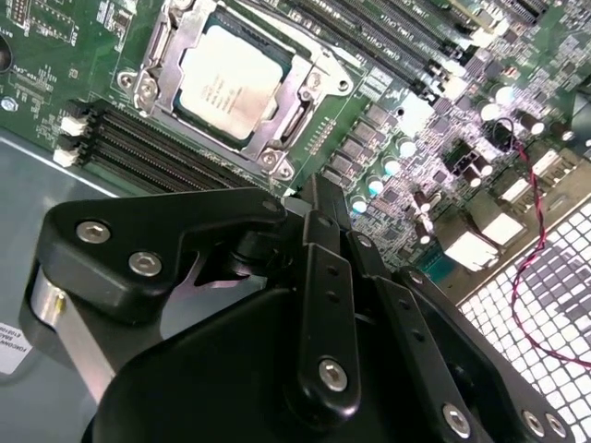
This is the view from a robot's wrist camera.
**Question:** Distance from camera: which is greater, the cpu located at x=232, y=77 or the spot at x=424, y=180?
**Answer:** spot at x=424, y=180

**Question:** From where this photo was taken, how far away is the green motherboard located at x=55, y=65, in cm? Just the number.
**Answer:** 18.5

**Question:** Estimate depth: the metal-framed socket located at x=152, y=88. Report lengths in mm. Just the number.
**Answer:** 181

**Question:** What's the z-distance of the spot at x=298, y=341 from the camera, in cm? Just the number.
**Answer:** 6.9

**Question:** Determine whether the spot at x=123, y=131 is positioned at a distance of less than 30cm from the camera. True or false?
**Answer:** true

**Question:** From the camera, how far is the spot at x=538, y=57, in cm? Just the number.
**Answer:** 16.8

